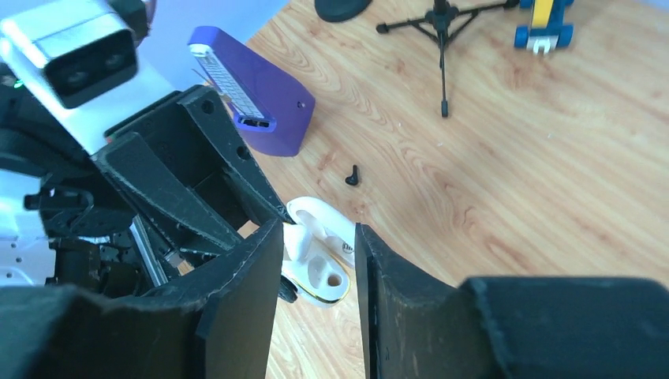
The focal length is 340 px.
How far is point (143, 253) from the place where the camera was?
0.56 meters

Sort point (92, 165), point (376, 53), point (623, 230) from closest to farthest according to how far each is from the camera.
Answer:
point (92, 165) < point (623, 230) < point (376, 53)

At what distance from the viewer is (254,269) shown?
97mm

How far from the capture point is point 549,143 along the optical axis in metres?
0.40

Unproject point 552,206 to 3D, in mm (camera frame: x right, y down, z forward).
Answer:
(248, 21, 375)

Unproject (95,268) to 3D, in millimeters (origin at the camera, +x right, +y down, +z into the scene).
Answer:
(-318, 110, 453)

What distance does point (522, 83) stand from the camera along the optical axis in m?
0.43

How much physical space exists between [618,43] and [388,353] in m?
0.52

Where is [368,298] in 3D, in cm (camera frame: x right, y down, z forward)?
(1.1, 3.2, 9.7)

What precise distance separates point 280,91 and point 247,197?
29.5cm

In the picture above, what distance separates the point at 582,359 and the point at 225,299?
6.2cm

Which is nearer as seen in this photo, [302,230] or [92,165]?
[302,230]

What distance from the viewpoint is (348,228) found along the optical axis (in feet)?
0.57

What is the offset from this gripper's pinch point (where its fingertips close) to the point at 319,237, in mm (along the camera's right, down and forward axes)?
(0, 8, 28)

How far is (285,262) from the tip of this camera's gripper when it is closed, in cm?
3.5

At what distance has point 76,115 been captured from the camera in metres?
0.17

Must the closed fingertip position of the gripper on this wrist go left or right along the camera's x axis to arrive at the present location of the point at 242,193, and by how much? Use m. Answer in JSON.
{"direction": "left", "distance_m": 0.049}

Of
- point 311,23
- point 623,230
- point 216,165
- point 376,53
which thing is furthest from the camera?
point 311,23

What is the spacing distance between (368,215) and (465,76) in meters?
0.23

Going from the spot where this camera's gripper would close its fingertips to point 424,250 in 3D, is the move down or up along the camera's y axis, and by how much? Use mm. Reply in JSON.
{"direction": "down", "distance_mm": 58}

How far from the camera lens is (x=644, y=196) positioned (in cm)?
34.9

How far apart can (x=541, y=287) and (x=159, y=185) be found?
7.07 inches

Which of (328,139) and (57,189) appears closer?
(57,189)

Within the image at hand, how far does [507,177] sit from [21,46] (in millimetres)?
431

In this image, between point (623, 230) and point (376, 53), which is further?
point (376, 53)

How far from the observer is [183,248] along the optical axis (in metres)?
0.21

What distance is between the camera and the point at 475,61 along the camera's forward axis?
0.47m
